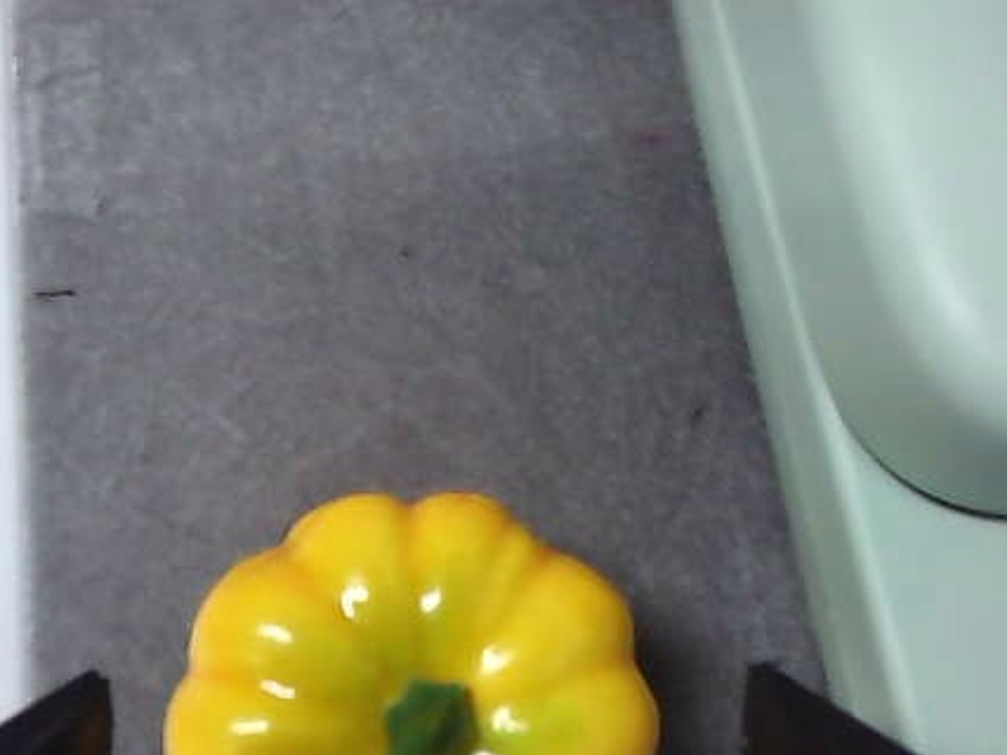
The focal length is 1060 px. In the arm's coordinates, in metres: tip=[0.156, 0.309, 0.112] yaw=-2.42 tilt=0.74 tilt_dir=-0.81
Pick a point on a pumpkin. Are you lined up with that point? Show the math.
Pumpkin: at (413, 744)
Where the gripper would land, going straight down: (437, 734)
Gap right in the picture ≈ -0.003 m
Gap up in the picture ≈ -0.001 m
Picture right, in the arm's axes = (cos(yaw), sin(yaw)) = (cos(-2.42), sin(-2.42)) = (-0.751, -0.661)
Picture up, in the arm's axes = (-sin(yaw), cos(yaw)) = (0.661, -0.751)
Move = gap right × picture right + gap up × picture up = -0.003 × (-0.751, -0.661) + (-0.001) × (0.661, -0.751) = (0.002, 0.003) m
New position = tip + move = (0.156, 0.309) + (0.002, 0.003) = (0.158, 0.312) m
Length of the move = √(0.002² + 0.003²) = 0.004 m
Lined up (within 0.02 m)? 0.004 < 0.02, so yes
